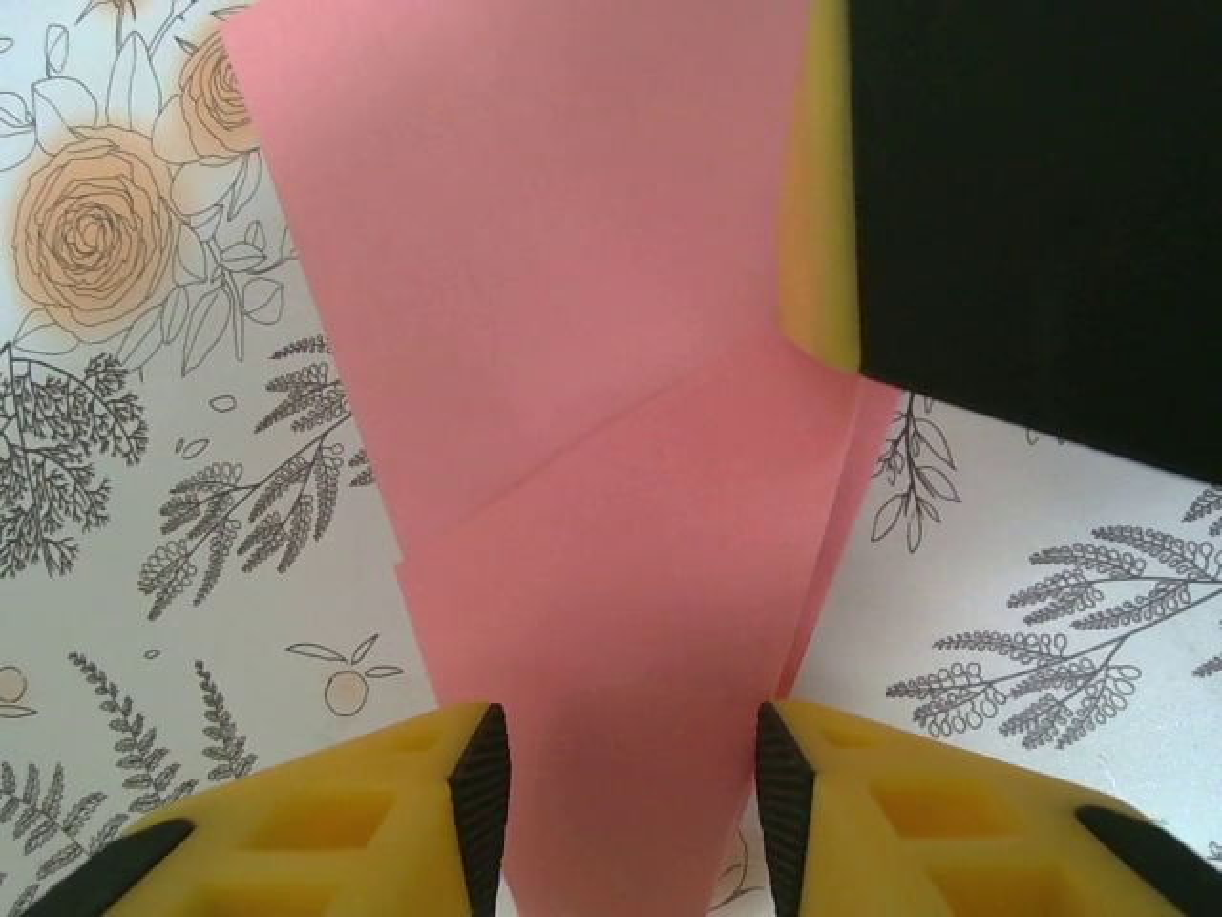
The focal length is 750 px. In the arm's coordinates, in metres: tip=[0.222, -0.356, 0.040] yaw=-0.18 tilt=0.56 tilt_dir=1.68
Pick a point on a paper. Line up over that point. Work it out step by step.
Paper: pixel (537, 249)
Going straight down, the gripper lands at: (657, 688)
Gap right in the picture ~ -0.019 m
Gap up in the picture ~ 0.073 m
Picture right, in the arm's axes = (cos(yaw), sin(yaw)) = (cos(-0.18), sin(-0.18)) = (0.984, -0.179)
Picture up, in the arm's axes = (-sin(yaw), cos(yaw)) = (0.179, 0.984)
Move = gap right * picture right + gap up * picture up = -0.019 * (0.984, -0.179) + 0.073 * (0.179, 0.984) = (-0.006, 0.075) m
New position = tip + move = (0.222, -0.356) + (-0.006, 0.075) = (0.216, -0.281) m
Distance to move = sqrt((-0.006)**2 + 0.075**2) = 0.075 m
Lined up before moving (within 0.02 m)? 0.075 >= 0.02, so no
